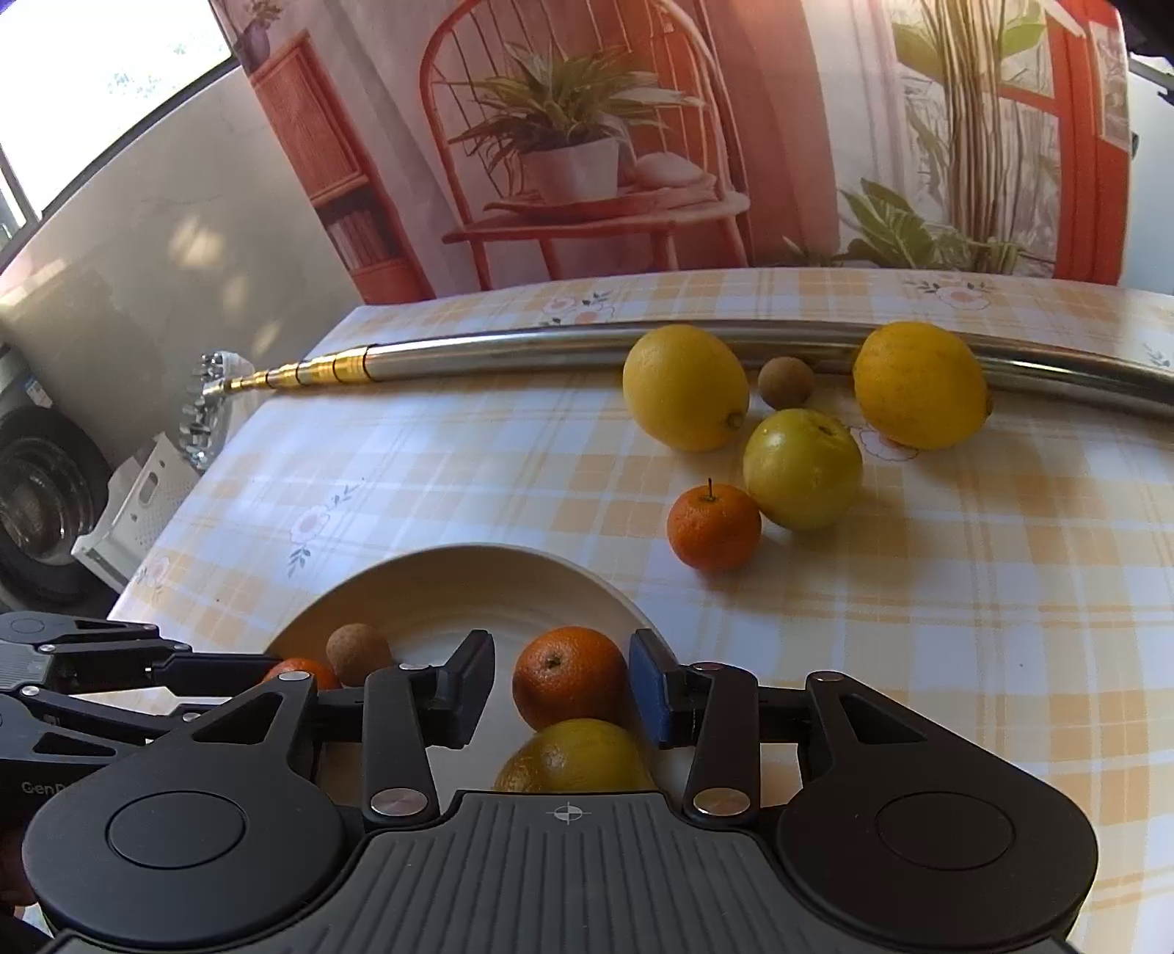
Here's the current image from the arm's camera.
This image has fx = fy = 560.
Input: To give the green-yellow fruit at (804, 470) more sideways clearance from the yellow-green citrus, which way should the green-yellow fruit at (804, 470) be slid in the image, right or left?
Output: Right
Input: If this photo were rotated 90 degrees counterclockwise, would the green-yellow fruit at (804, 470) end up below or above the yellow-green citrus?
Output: Above
